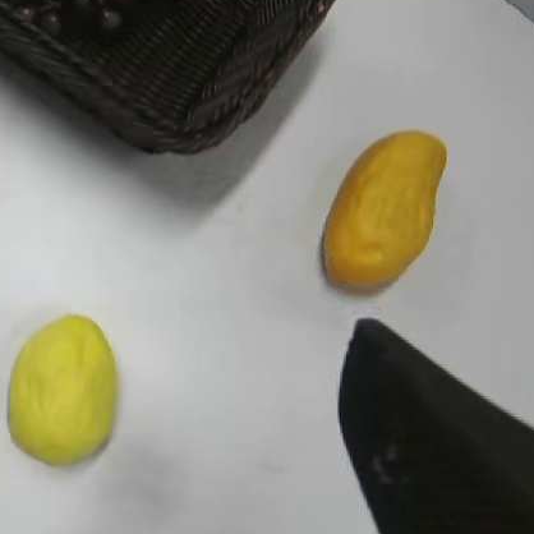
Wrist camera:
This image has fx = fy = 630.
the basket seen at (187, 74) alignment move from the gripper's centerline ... 2 cm right / 0 cm up
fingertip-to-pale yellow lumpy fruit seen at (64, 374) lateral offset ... 5 cm left
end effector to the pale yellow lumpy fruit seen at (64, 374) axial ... 18 cm
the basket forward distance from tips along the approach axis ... 35 cm
